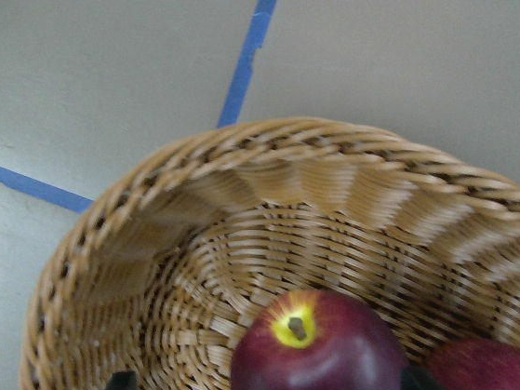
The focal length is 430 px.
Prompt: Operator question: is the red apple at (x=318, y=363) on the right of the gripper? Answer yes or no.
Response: Yes

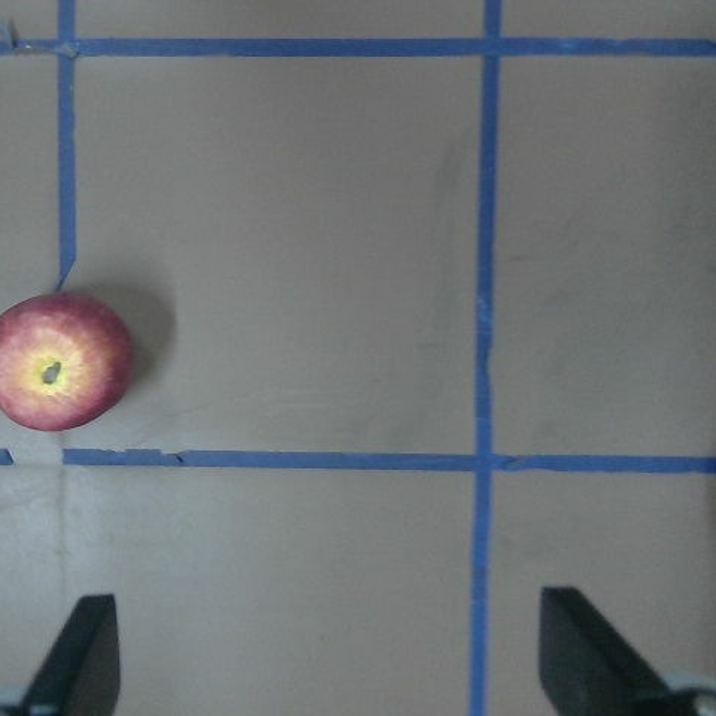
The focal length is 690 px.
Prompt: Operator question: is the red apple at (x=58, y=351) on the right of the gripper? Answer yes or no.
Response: No

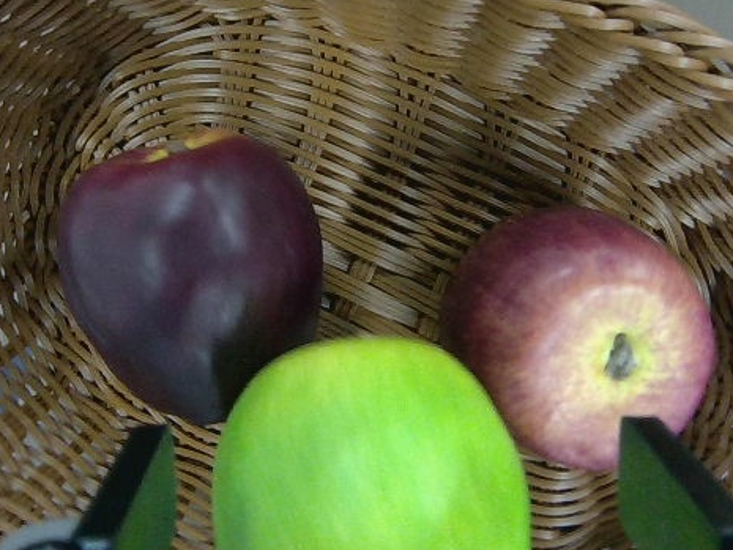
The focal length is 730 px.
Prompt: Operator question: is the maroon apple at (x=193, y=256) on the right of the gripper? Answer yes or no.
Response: No

